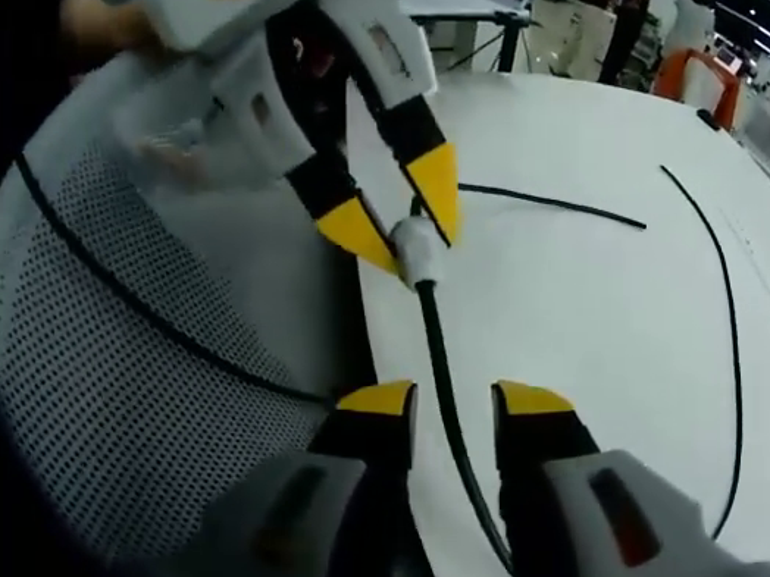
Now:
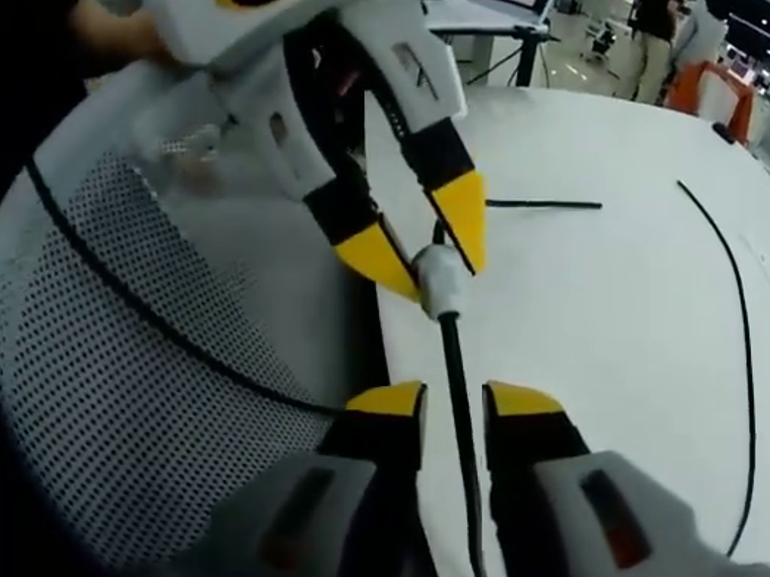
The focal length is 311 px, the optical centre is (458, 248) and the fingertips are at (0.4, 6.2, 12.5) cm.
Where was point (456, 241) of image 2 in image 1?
[430, 213]
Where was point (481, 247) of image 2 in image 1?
[455, 217]
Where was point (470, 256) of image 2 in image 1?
[444, 226]
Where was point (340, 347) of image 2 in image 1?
[325, 335]
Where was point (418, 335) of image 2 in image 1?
[401, 322]
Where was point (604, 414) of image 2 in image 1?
[596, 402]
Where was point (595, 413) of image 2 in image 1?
[587, 401]
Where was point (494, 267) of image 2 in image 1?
[475, 253]
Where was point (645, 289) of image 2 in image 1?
[629, 276]
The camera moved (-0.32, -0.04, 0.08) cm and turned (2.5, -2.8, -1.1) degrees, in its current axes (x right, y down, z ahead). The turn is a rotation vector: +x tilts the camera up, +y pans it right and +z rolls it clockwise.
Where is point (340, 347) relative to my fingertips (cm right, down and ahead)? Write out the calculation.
Match in image 1: (325, 335)
Lens distortion: too large to triangulate
Depth by eye ≈ 22.0 cm
Right of the camera ≈ -9.1 cm
Down from the camera ≈ 7.6 cm
Offset = (right, down, depth) - fingertips = (-9.1, 7.6, 22.0) - (0.4, 6.2, 12.5) = (-9.5, 1.4, 9.5) cm
Between the fingers? no
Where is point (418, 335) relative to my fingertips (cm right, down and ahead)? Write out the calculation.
Match in image 1: (401, 322)
Lens distortion: small
With the camera's turn undone = (401, 322) rotated by (-2.5, 2.8, 1.1) degrees = (414, 335)
Disparity in x = 414 - 418 = -4 px, too small to triangulate
Depth by eye ≈ 23.4 cm
Right of the camera ≈ -3.1 cm
Down from the camera ≈ 6.8 cm
Offset = (right, down, depth) - fingertips = (-3.1, 6.8, 23.4) - (0.4, 6.2, 12.5) = (-3.5, 0.6, 10.9) cm
Between the fingers? no
